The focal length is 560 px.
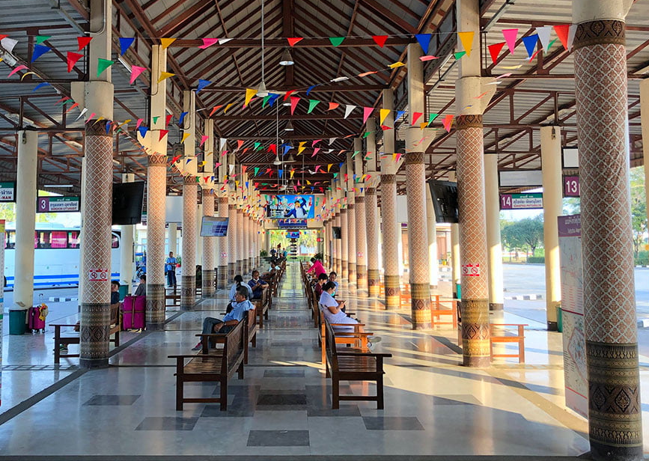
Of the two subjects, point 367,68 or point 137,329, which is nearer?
point 137,329

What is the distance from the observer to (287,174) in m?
38.8

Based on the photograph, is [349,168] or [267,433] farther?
[349,168]

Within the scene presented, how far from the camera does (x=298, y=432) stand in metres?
6.08

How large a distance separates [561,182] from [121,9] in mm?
11143

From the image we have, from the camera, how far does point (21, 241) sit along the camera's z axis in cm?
1282

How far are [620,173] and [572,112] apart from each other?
1281 cm

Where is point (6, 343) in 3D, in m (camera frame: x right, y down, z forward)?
(-6.83, 2.43, 11.61)

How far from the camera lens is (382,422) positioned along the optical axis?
6528 mm

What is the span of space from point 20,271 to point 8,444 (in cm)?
816

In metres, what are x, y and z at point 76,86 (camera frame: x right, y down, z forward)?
(-4.55, -2.64, 9.79)

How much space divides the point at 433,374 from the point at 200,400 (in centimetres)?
390

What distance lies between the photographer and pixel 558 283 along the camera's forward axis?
47.9ft

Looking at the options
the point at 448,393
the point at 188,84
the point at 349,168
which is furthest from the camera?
the point at 349,168

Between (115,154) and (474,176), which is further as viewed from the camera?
(115,154)

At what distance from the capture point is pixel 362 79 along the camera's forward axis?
1848 centimetres

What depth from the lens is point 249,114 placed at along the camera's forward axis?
20.4m

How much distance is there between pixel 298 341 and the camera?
1205 cm

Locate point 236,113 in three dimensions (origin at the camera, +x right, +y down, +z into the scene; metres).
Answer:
(-3.60, -4.76, 22.26)

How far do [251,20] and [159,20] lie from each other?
4.70 meters

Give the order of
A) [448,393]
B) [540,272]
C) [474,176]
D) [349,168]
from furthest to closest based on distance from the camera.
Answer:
[540,272], [349,168], [474,176], [448,393]

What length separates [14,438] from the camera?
5727 mm

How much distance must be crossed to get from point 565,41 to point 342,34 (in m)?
10.8
